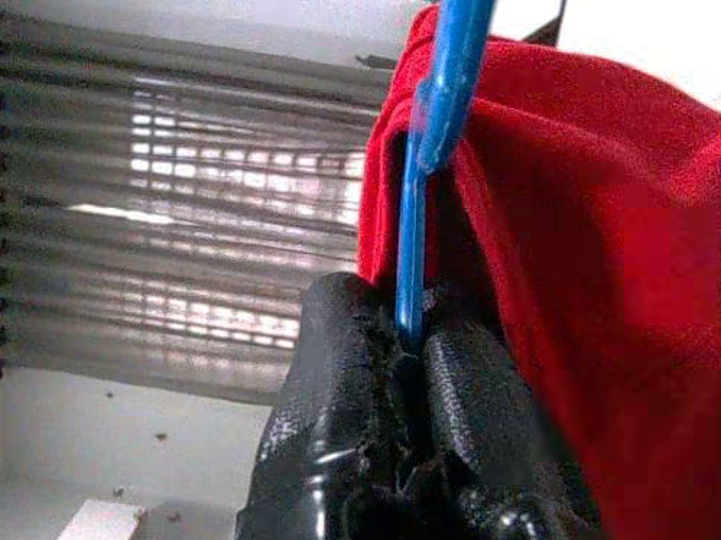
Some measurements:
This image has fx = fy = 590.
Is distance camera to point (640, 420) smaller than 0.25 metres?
Yes
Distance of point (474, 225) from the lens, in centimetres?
9 centimetres
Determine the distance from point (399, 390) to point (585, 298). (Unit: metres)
0.05 metres
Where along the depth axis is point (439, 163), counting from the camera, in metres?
0.07 metres
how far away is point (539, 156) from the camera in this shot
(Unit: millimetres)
98 millimetres
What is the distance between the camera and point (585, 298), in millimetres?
104 millimetres
